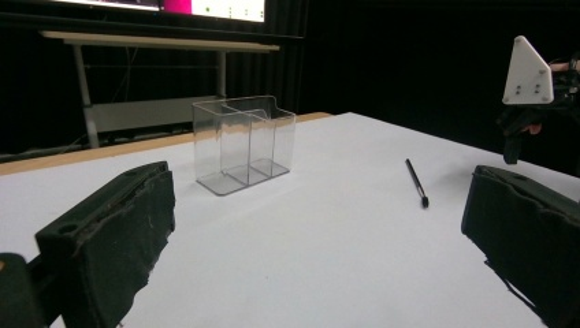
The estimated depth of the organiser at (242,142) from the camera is 353 mm.
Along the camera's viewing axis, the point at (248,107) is 407 mm out.
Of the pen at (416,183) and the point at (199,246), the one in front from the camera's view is the point at (199,246).
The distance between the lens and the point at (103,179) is 371 mm.
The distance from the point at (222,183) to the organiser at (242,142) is 55 mm.
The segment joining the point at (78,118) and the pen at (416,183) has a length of 2210 mm.
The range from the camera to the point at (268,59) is 2597 mm.
